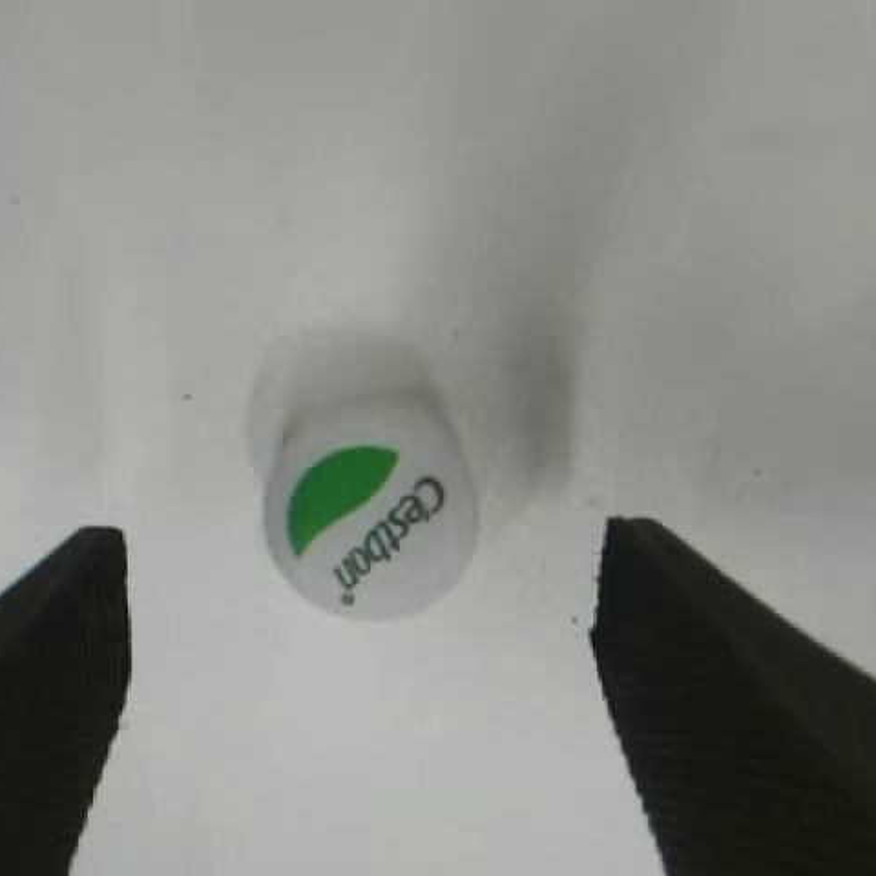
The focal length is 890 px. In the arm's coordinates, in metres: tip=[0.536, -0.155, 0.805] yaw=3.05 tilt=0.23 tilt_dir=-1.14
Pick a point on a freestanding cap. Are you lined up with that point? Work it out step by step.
Freestanding cap: pixel (369, 519)
Going straight down, the gripper lands at: (368, 582)
Error right in the image ≈ 0.000 m
Error up in the image ≈ 0.009 m
Image right, in the arm's axes = (cos(yaw), sin(yaw)) = (cos(3.05), sin(3.05)) = (-0.996, 0.091)
Image up, in the arm's axes = (-sin(yaw), cos(yaw)) = (-0.091, -0.996)
Move = error right × image right + error up × image up = 0.000 × (-0.996, 0.091) + 0.009 × (-0.091, -0.996) = (-0.001, -0.009) m
Goal = tip + move = (0.536, -0.155) + (-0.001, -0.009) = (0.535, -0.164) m
Length of the move = √((-0.001)² + (-0.009)²) = 0.009 m
Lined up (within 0.02 m)? 0.009 < 0.02, so yes
